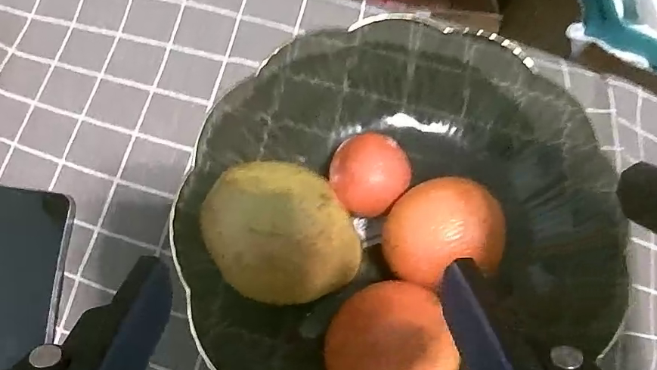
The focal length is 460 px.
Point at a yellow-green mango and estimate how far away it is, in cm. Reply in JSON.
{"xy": [280, 232], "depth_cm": 19.5}
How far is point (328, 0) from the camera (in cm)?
31.5
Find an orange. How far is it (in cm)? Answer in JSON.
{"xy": [441, 232], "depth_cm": 20.5}
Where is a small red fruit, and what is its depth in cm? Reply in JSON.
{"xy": [370, 175], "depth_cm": 23.5}
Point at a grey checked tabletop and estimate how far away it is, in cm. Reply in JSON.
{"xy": [65, 83], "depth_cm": 28.5}
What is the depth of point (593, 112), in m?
0.295
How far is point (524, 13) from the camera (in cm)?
59.5
